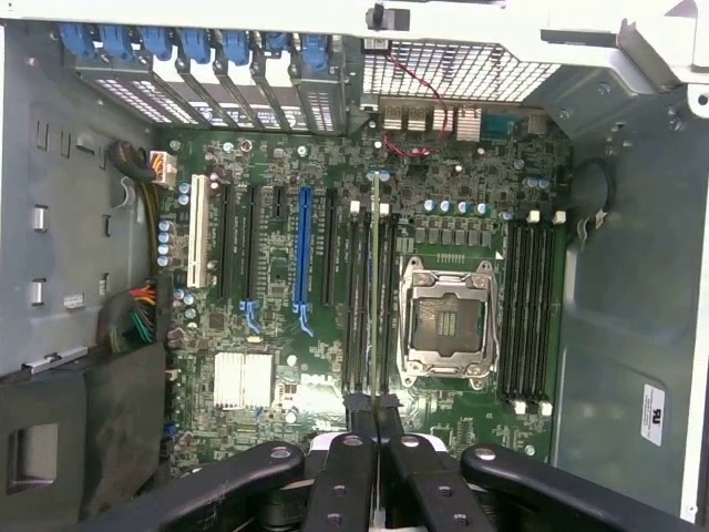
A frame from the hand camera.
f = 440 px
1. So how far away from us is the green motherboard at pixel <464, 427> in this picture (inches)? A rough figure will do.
14
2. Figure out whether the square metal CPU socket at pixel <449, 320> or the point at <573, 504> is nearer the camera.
point at <573, 504>
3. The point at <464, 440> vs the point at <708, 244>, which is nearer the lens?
point at <708, 244>
